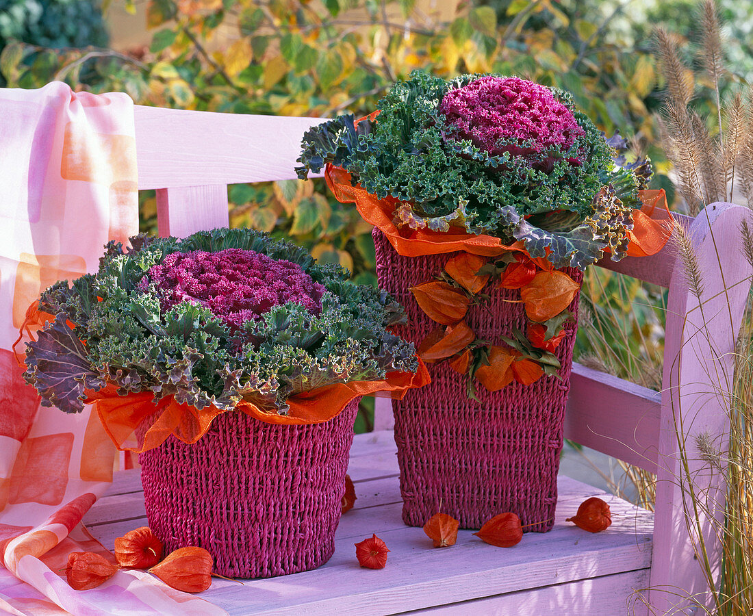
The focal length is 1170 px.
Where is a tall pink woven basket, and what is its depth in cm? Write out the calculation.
Position in the image: (467, 430)
Opposite edges: (431, 256), (526, 530)
Span in the image = √((526 − 431)² + (530 − 256)²) = 290 px
Actual span ≈ 28.3 cm
Distance from the camera = focal length × actual span / span in the image = 1170 × 28.3 / 290 = 114.2 cm
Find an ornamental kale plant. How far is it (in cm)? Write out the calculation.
Position in the image: (213, 325)
Opposite edges: (39, 331), (400, 319)
Span in the image = √((400 − 39)² + (331 − 319)²) = 361 px
Actual span ≈ 30.8 cm
Distance from the camera = focal length × actual span / span in the image = 1170 × 30.8 / 361 = 99.8 cm
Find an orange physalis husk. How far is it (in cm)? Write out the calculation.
Position in the image: (186, 569)
Opposite edges: (149, 571), (211, 569)
Span in the image = √((211 − 149)² + (571 − 569)²) = 62 px
Actual span ≈ 5.4 cm
Distance from the camera = focal length × actual span / span in the image = 1170 × 5.4 / 62 = 101.9 cm
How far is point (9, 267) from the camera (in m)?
1.17
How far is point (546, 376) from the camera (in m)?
1.12
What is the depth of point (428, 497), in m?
1.16
